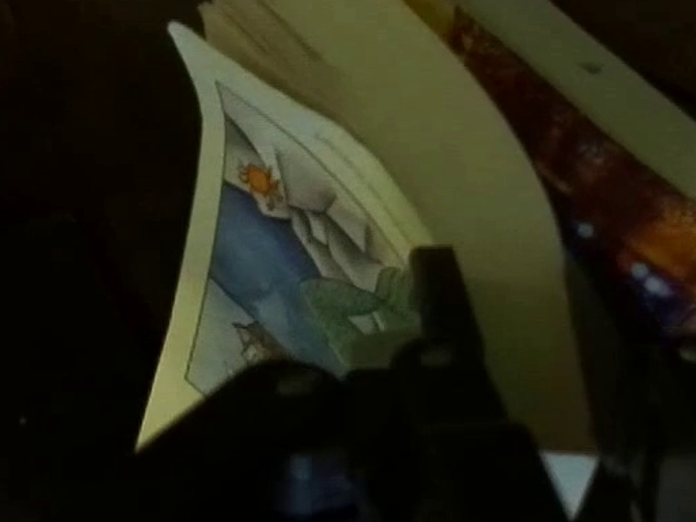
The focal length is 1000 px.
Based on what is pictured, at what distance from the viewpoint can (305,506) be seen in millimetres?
122

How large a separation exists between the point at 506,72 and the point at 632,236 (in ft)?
0.153

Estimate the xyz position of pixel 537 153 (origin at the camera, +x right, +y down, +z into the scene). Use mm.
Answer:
(44, -25, 228)

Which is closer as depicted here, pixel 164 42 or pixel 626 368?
pixel 626 368

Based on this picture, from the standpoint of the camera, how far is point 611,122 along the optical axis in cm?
21.8

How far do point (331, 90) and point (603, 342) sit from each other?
0.073 meters

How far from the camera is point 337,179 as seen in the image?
0.613 feet

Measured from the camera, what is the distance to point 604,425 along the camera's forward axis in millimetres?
150

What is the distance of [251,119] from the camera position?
7.72 inches

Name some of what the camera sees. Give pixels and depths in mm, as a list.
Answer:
- blue book [592, 145]: 219 mm

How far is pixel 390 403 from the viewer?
0.127 m

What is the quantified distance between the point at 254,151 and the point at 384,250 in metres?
0.036

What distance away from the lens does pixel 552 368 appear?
162mm

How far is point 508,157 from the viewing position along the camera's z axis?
7.21 inches

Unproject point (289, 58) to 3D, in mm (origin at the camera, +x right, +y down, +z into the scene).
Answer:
(-12, -40, 195)

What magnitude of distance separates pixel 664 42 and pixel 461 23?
2.02 inches

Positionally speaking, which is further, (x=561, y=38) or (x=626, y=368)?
(x=561, y=38)

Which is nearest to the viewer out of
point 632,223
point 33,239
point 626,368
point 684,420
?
point 684,420
